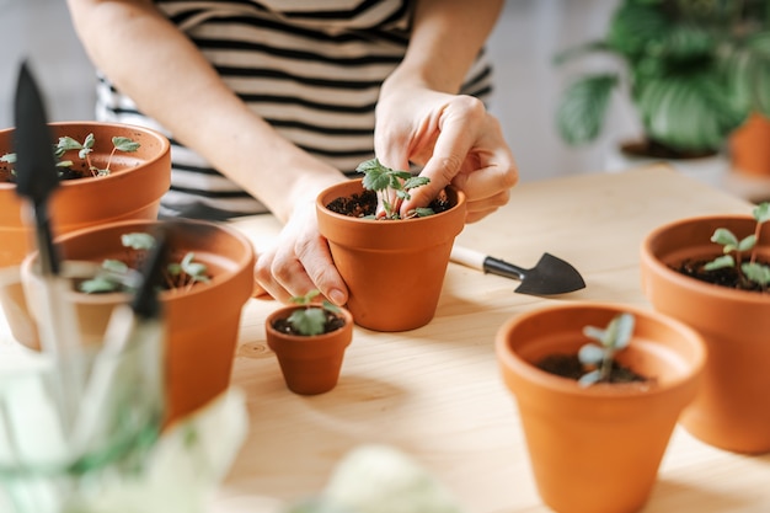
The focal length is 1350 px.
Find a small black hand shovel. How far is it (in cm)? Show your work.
Position in the image: (529, 278)
Edges: (452, 256), (584, 284)
Apparent span = √((584 - 452)² + (284 - 256)²) = 135 px
Real span ≈ 11.5 cm
Distance from the camera = focal length × real span / apparent span = 1350 × 11.5 / 135 = 115.0 cm
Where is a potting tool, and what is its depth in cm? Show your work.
Position in the image: (38, 198)
Edges: (23, 63), (70, 425)
Apparent span = √((70 - 23)² + (425 - 63)²) = 365 px
Real span ≈ 19.6 cm
Distance from the camera = focal length × real span / apparent span = 1350 × 19.6 / 365 = 72.5 cm
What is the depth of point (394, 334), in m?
1.077
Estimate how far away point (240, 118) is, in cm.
128.9
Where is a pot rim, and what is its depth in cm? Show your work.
Position in the image: (571, 385)
Edges: (497, 351), (706, 353)
Apparent span = √((706 - 497)² + (353 - 351)²) = 209 px
Real span ≈ 12.4 cm
Distance from the camera = focal length × real span / apparent span = 1350 × 12.4 / 209 = 80.1 cm
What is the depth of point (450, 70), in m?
1.360
